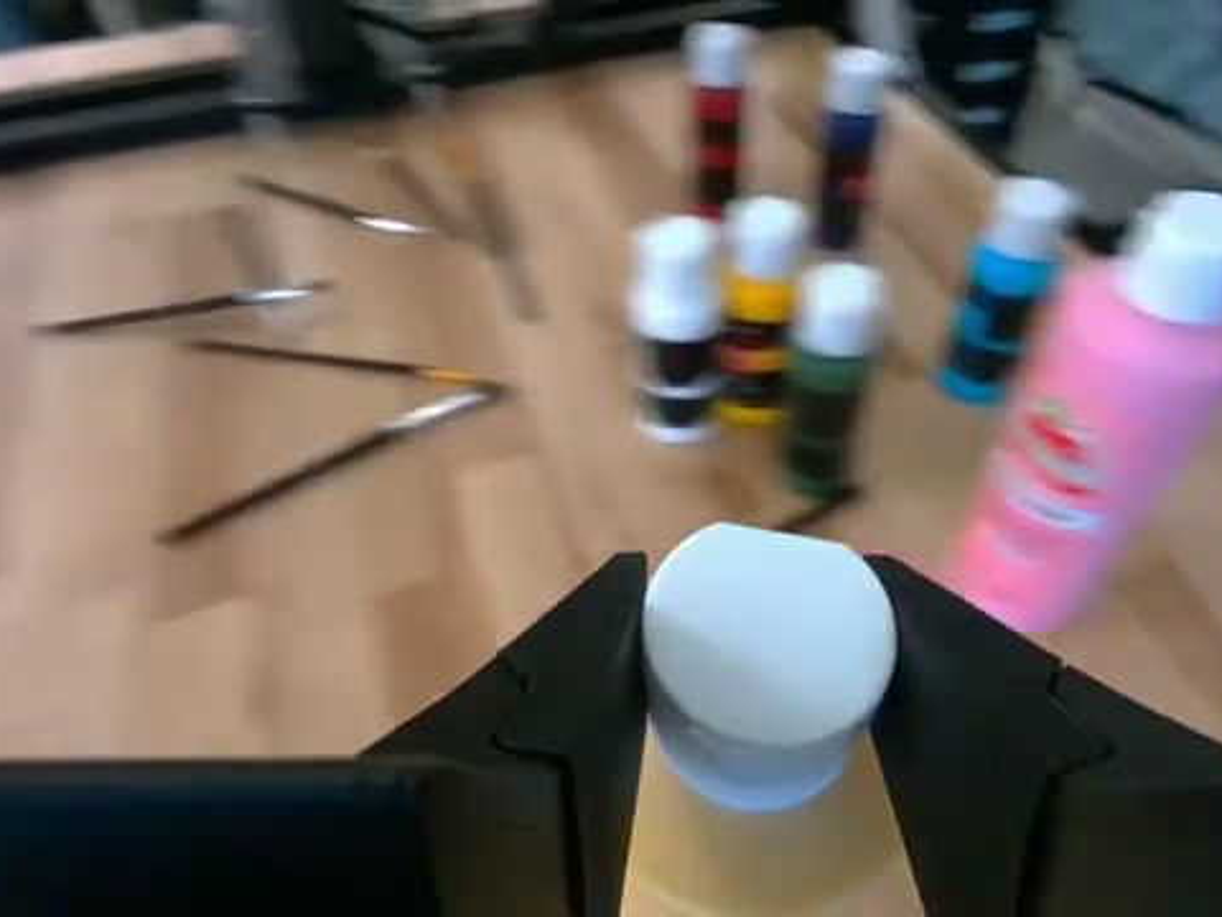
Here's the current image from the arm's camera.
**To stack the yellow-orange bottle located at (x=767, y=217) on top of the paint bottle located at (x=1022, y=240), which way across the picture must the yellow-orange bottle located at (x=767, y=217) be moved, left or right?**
right

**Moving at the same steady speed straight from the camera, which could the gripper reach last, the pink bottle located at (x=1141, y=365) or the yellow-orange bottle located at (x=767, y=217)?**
the yellow-orange bottle

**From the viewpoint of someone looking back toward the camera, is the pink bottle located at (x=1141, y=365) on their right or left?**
left

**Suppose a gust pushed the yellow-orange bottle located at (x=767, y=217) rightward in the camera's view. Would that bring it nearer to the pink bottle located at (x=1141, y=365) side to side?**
yes

